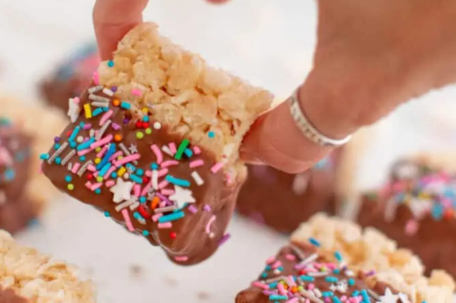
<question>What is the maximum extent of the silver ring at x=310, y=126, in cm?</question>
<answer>Approximately 1.9 cm</answer>
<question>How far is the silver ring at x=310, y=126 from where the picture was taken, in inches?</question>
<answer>Approximately 11.7 in</answer>
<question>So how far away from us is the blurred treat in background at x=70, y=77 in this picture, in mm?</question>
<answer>Approximately 485 mm</answer>
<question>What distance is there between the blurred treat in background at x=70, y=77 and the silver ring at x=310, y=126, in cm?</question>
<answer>Approximately 21.3 cm</answer>
